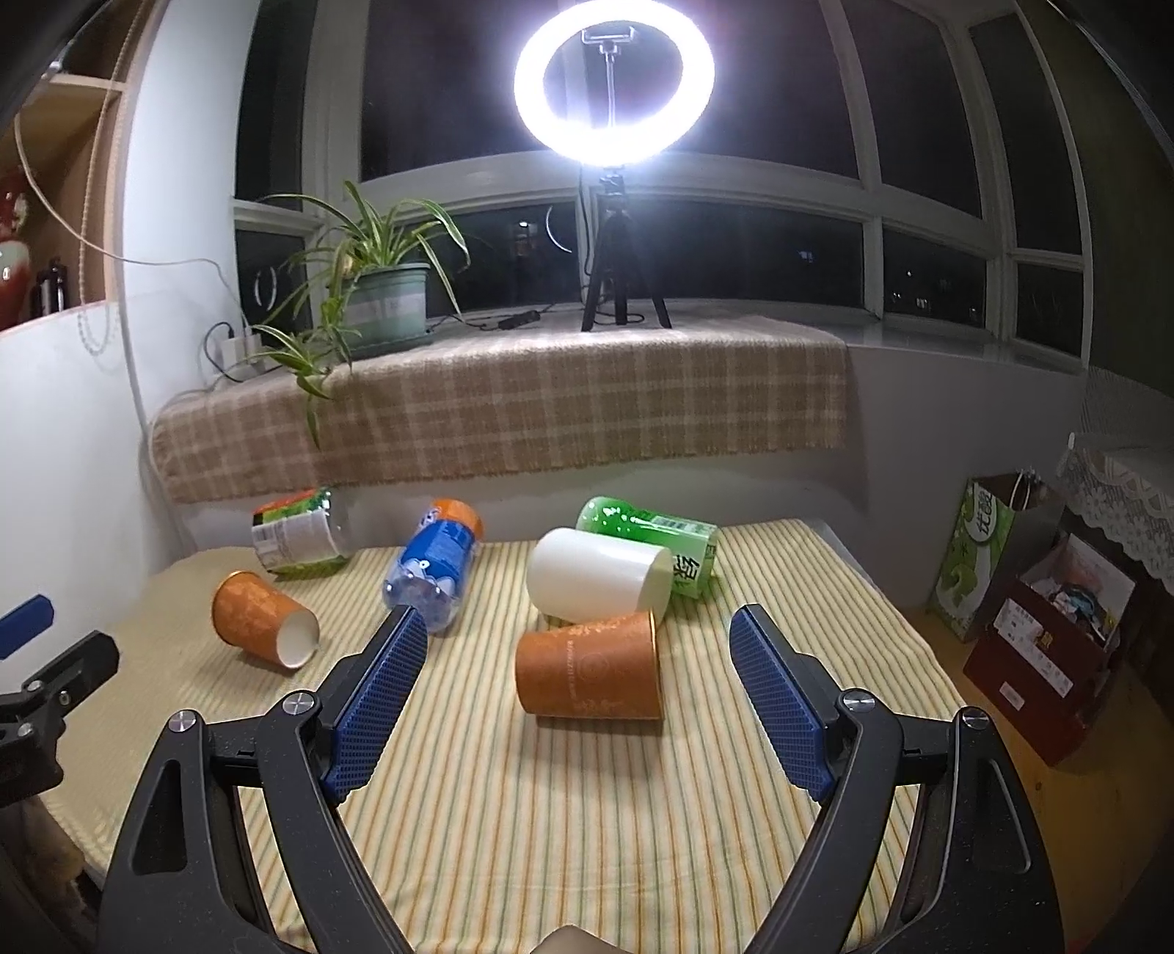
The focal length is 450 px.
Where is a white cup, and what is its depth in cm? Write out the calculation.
Position in the image: (580, 577)
Opposite edges: (527, 567), (669, 594)
Apparent span = √((669 − 527)² + (594 − 567)²) = 145 px
Real span ≈ 10.8 cm
Depth = focal length × real span / apparent span = 450 × 10.8 / 145 = 33.5 cm
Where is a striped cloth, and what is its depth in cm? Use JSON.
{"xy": [495, 826], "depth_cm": 19.5}
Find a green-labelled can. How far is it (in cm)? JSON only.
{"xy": [690, 541], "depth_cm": 35.3}
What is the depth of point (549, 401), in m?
0.45
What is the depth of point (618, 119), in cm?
41.5
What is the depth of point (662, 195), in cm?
102.3
